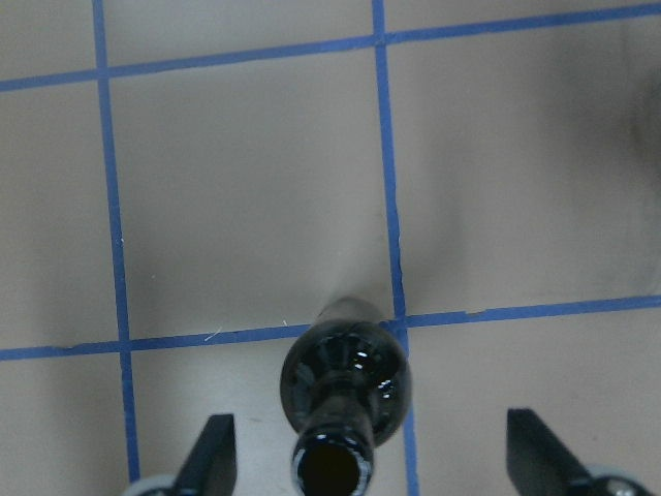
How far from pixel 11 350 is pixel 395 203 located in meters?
0.365

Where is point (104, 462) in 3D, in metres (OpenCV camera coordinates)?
(-0.205, 0.192, 0.419)

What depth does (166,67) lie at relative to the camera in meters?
0.418

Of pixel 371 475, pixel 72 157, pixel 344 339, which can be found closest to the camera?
pixel 371 475

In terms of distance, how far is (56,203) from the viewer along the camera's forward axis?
16.68 inches

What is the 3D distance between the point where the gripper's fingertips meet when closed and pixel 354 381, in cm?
7.0

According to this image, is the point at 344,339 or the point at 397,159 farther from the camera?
the point at 397,159

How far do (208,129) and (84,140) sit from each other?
11.2 centimetres

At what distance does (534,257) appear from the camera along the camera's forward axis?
1.309 feet

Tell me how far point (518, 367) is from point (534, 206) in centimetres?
13.5

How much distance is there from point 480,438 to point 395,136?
26.5 cm

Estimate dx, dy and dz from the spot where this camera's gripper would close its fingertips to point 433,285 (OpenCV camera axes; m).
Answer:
(0.071, -0.026, 0.244)

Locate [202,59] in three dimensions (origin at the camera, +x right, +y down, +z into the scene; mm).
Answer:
(-117, -162, 416)

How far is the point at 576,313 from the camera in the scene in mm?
397

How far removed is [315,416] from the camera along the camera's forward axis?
7.21 inches

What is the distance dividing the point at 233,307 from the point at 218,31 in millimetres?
241

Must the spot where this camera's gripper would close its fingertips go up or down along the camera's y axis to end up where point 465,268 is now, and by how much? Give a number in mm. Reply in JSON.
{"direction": "up", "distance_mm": 40}

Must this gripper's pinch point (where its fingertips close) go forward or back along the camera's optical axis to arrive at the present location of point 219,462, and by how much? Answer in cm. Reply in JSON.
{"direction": "back", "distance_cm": 3.3}

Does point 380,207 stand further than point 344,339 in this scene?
Yes

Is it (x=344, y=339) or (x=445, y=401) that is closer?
(x=344, y=339)

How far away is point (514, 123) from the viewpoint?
15.77 inches

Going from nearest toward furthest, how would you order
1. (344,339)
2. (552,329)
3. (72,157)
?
1. (344,339)
2. (552,329)
3. (72,157)

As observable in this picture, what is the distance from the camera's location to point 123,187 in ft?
1.378

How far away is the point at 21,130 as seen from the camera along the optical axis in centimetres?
42.6

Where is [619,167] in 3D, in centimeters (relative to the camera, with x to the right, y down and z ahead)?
(23.5, -6.4, 39.5)

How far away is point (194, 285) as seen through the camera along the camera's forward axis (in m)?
0.416

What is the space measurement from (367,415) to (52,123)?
0.392m
